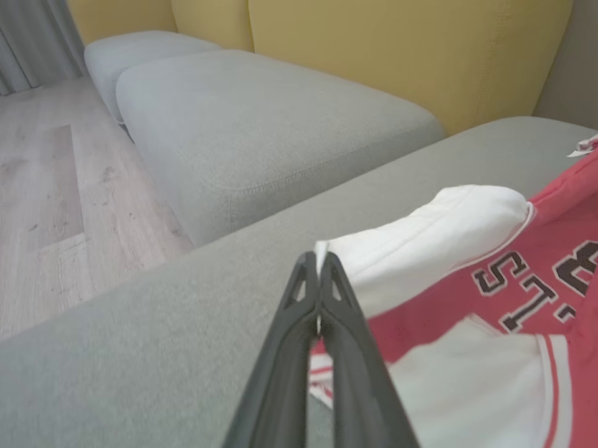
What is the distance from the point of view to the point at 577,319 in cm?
19.7

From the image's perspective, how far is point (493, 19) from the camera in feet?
1.843

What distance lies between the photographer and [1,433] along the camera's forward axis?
0.190 m

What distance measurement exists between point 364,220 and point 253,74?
29.28 inches

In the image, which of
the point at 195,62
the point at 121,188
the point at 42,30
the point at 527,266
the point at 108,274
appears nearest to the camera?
the point at 527,266

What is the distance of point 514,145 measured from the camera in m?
0.439

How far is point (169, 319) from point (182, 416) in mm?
83

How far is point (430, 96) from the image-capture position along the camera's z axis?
713 millimetres

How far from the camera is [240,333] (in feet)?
0.744

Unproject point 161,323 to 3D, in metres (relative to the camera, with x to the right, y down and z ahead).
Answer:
(-0.111, 0.080, 0.247)

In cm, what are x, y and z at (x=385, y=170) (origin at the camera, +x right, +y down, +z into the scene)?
(12.3, -7.5, 42.7)

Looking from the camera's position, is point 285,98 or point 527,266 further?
point 285,98

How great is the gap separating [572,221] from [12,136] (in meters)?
2.374

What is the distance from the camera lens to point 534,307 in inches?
8.28

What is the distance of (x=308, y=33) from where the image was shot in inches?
40.22

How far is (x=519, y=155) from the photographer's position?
408 mm

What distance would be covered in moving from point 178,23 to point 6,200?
1.574 m

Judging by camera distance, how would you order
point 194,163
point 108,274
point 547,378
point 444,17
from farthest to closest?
1. point 108,274
2. point 444,17
3. point 194,163
4. point 547,378

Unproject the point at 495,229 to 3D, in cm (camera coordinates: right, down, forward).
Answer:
(10.2, 0.3, 15.1)

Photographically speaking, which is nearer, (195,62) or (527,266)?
(527,266)

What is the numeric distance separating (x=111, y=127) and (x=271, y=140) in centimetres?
153.7

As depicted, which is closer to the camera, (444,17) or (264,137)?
(264,137)

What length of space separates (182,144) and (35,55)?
2955 mm
